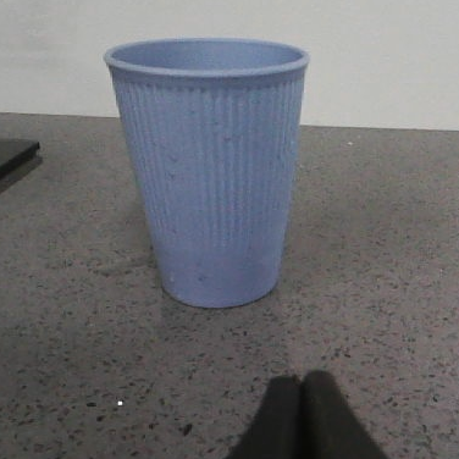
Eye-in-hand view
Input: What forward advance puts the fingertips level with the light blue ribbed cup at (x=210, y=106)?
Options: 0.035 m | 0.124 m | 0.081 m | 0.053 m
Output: 0.124 m
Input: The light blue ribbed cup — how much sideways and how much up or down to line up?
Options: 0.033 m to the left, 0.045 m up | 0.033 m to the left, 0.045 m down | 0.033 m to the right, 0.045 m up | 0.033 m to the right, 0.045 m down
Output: 0.033 m to the left, 0.045 m up
